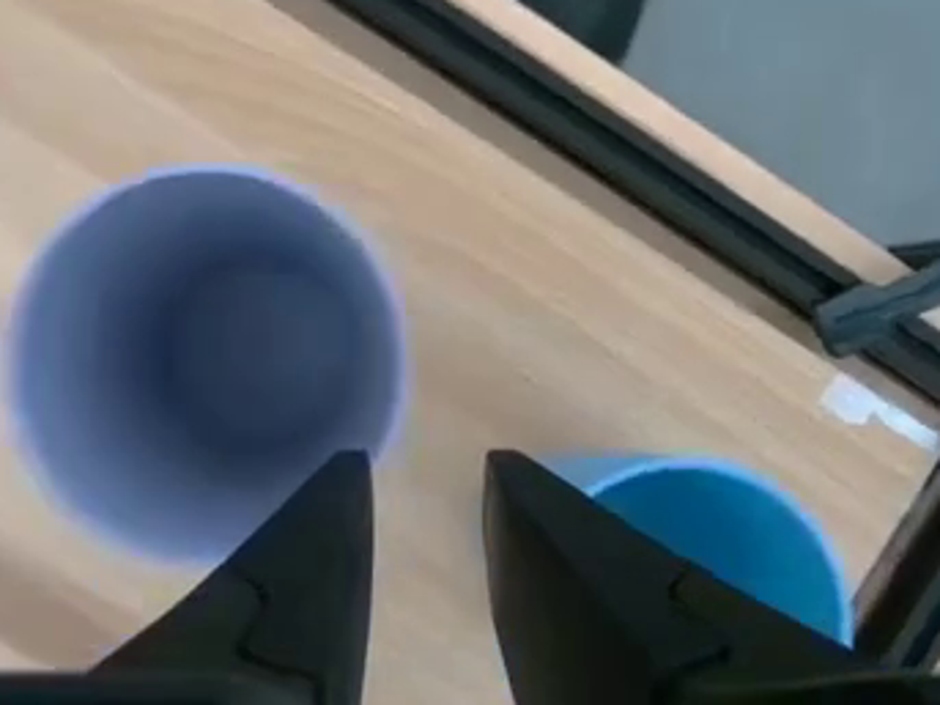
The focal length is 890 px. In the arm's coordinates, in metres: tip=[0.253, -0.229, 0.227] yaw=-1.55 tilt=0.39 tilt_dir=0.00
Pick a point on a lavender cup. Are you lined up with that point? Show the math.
Lavender cup: at (204, 355)
Spot straight below the gripper: (383, 403)
Error right in the image ≈ -0.060 m
Error up in the image ≈ 0.016 m
Image right, in the arm's axes = (cos(yaw), sin(yaw)) = (cos(-1.55), sin(-1.55)) = (0.021, -1.000)
Image up, in the arm's axes = (-sin(yaw), cos(yaw)) = (1.000, 0.021)
Move = error right × image right + error up × image up = -0.060 × (0.021, -1.000) + 0.016 × (1.000, 0.021) = (0.015, 0.060) m
Goal = tip + move = (0.253, -0.229) + (0.015, 0.060) = (0.268, -0.169) m
Distance to move = √(0.015² + 0.060²) = 0.062 m
Lined up (within 0.02 m)? 0.062 ≥ 0.02, so no
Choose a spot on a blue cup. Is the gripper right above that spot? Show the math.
Blue cup: at (733, 544)
Spot straight below the gripper: (383, 403)
Error right in the image ≈ 0.084 m
Error up in the image ≈ -0.031 m
Image right, in the arm's axes = (cos(yaw), sin(yaw)) = (cos(-1.55), sin(-1.55)) = (0.021, -1.000)
Image up, in the arm's axes = (-sin(yaw), cos(yaw)) = (1.000, 0.021)
Move = error right × image right + error up × image up = 0.084 × (0.021, -1.000) + (-0.031) × (1.000, 0.021) = (-0.029, -0.085) m
Goal = tip + move = (0.253, -0.229) + (-0.029, -0.085) = (0.224, -0.314) m
Distance to move = √((-0.029)² + (-0.085)²) = 0.090 m
Lined up (within 0.02 m)? 0.090 ≥ 0.02, so no
